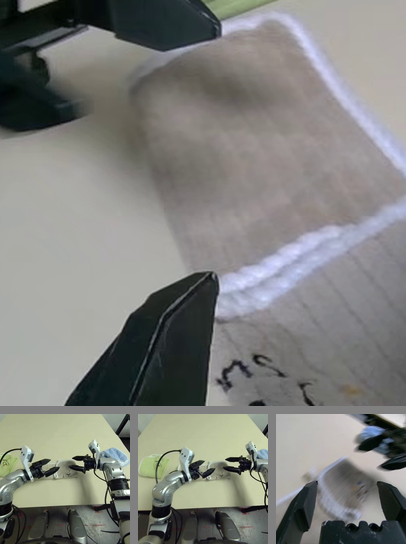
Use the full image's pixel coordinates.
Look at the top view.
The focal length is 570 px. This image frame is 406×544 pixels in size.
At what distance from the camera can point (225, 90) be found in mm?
327

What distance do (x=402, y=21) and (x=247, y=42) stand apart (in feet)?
0.31

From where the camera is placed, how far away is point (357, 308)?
20.4 centimetres

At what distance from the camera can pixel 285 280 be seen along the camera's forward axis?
222 mm

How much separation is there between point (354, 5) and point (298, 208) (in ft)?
0.60

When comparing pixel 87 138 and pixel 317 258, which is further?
pixel 87 138

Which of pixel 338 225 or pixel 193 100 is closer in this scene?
pixel 338 225

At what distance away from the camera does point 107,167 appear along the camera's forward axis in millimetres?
308

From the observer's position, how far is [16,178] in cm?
32.0

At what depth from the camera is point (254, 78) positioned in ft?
1.08

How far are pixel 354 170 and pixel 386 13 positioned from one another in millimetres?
144

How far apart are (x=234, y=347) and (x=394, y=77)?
0.18 m

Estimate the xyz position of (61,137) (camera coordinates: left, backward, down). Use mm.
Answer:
(77, -338, -36)

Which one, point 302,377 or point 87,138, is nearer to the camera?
point 302,377

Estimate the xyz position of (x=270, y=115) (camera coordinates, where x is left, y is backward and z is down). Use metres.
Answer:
(-0.036, -0.300, -0.046)

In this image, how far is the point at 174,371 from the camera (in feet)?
0.33

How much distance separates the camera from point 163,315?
10.5cm
